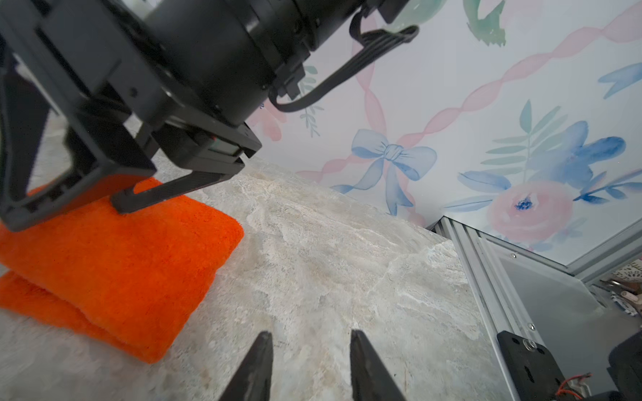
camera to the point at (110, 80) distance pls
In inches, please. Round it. Approx. 3 inches
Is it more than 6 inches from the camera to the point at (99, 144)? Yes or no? No
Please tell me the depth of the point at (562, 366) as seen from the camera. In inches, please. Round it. Approx. 13 inches
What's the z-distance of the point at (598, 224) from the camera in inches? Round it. Approx. 17 inches
